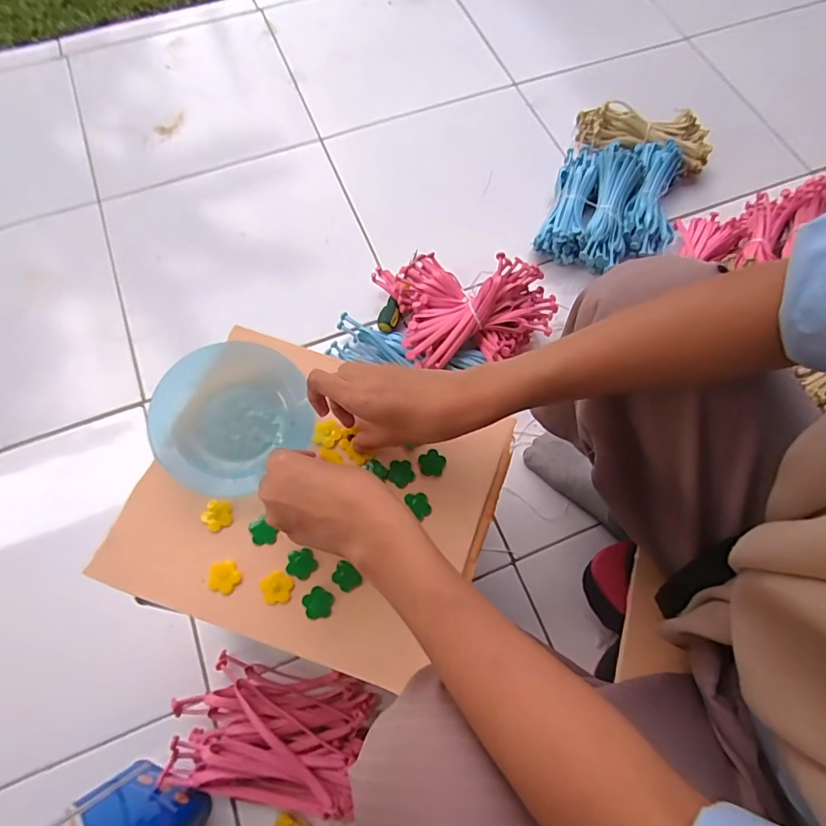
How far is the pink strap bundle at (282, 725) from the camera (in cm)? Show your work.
Edges: (171, 703), (363, 742)
Actual size ≈ 21.5 cm
Size in pixels = √((363 − 171)² + (742 − 703)²) = 196 px
Focal length ≈ 480 px
Distance = focal length × actual size / size in pixels = 480 × 21.5 / 196 = 52.7 cm
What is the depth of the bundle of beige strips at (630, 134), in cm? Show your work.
Edges: (577, 114), (712, 150)
Actual size ≈ 24.2 cm
Size in pixels = √((712 − 577)² + (150 − 114)²) = 140 px
Distance = focal length × actual size / size in pixels = 480 × 24.2 / 140 = 83.0 cm
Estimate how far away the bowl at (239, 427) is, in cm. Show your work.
Edges: (146, 419), (316, 419)
Actual size ≈ 14.2 cm
Size in pixels = 316 − 146 = 170 px
Distance = focal length × actual size / size in pixels = 480 × 14.2 / 170 = 40.1 cm
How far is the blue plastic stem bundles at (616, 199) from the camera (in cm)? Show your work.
Edges: (535, 237), (674, 237)
Actual size ≈ 22.5 cm
Size in pixels = 674 − 535 = 139 px
Distance = focal length × actual size / size in pixels = 480 × 22.5 / 139 = 77.7 cm
